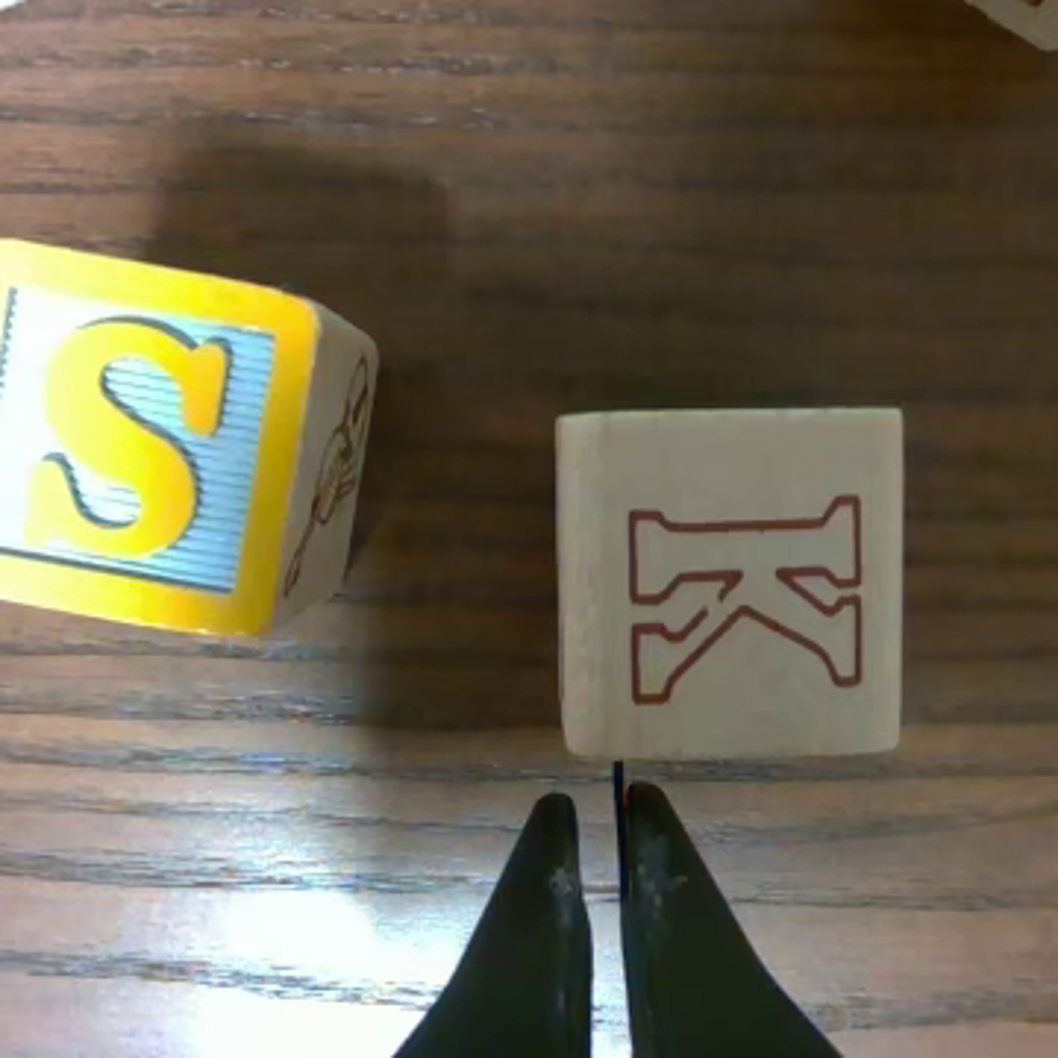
### Suppose the fingers open to 2.5 in. Is the block at pixel (727, 509) too wide to slip between them?
no

### what sideways direction should the block at pixel (727, 509) move in to be centred in the image horizontally?
left

